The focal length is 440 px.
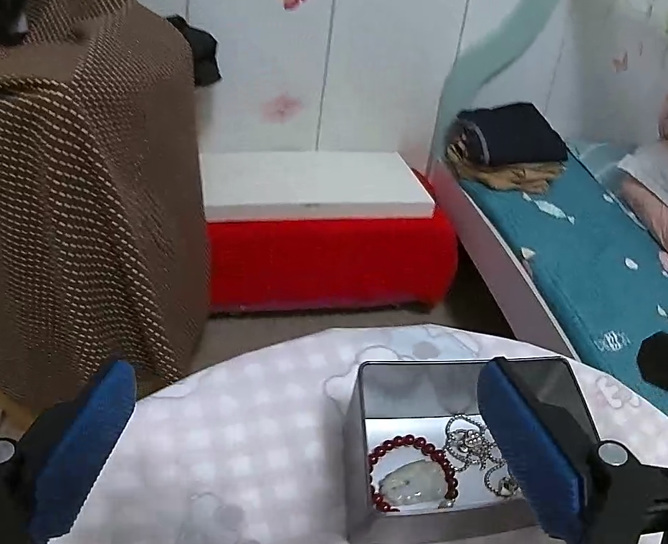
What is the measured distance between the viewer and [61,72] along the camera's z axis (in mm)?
409

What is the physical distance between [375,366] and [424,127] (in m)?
1.222

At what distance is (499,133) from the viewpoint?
112.3cm

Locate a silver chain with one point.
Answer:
(471,440)

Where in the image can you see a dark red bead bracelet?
[449,474]

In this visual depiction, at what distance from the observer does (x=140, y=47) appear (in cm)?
58.2

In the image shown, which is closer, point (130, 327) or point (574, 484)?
point (574, 484)

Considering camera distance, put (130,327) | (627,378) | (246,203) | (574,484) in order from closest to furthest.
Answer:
(574,484) < (130,327) < (627,378) < (246,203)

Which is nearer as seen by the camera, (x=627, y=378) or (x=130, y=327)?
(x=130, y=327)

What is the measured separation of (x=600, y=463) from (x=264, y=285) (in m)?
1.112

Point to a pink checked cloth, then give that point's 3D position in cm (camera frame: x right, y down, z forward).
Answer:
[235, 465], at (-6.1, 12.4, 25.6)

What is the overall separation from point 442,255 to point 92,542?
113.0 centimetres

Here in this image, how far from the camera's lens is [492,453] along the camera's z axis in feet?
0.908

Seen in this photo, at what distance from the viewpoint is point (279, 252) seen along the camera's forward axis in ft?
3.598

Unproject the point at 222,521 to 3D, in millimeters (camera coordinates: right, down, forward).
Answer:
(-63, 150, 226)

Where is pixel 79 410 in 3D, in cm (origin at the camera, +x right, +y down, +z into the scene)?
(-5.4, 3.1, 8.1)

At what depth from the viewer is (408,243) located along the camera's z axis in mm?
1157

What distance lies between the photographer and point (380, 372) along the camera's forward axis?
0.253m

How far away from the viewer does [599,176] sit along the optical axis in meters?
1.306

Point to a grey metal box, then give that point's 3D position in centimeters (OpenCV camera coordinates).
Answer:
[421,526], at (4.6, 13.1, 19.6)

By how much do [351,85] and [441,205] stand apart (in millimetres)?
457
